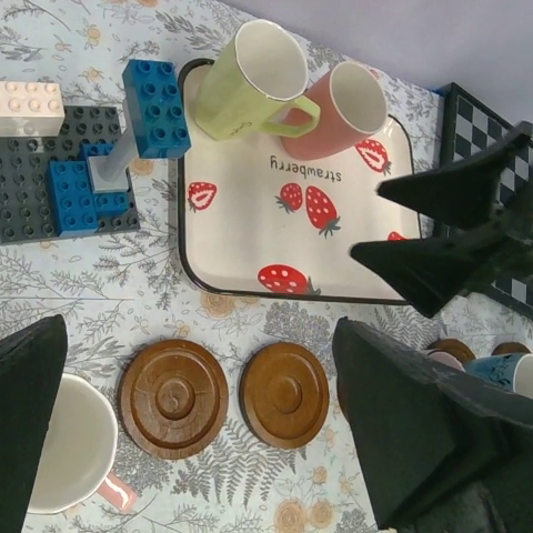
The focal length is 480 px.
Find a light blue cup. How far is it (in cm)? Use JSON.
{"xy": [516, 371], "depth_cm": 52.5}
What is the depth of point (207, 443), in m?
0.450
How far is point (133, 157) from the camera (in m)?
0.381
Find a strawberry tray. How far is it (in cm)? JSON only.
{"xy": [278, 213], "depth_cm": 55.3}
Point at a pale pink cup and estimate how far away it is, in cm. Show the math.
Pixel: (347, 93)
Endpoints: (289, 152), (377, 82)
Apparent span = √((377 - 289)² + (152 - 82)²) = 112 px
Physical span ≈ 12.1 cm
Depth = focal length · physical span / apparent span = 480 · 12.1 / 112 = 51.9 cm
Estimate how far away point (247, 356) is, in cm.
50.1
